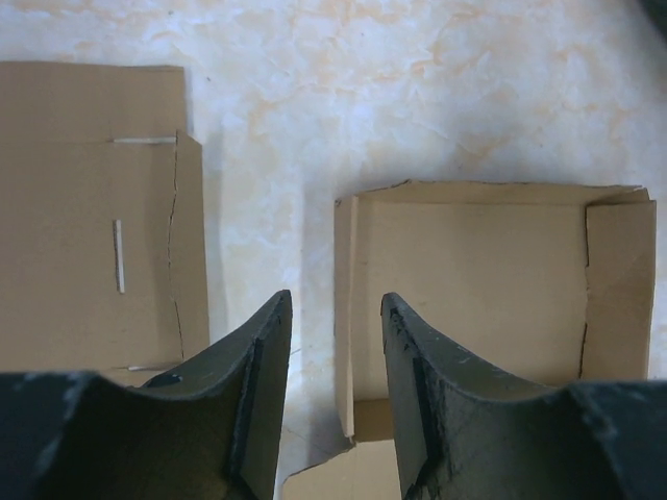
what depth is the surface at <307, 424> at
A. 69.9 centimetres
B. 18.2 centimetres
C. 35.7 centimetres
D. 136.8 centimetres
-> C. 35.7 centimetres
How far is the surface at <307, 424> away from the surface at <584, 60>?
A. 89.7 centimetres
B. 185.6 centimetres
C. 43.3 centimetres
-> C. 43.3 centimetres
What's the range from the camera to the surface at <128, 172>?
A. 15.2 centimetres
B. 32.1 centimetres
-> B. 32.1 centimetres
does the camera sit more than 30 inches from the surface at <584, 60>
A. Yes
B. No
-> B. No
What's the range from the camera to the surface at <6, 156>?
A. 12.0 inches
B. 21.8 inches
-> A. 12.0 inches
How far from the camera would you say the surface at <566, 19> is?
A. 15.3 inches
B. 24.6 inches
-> A. 15.3 inches
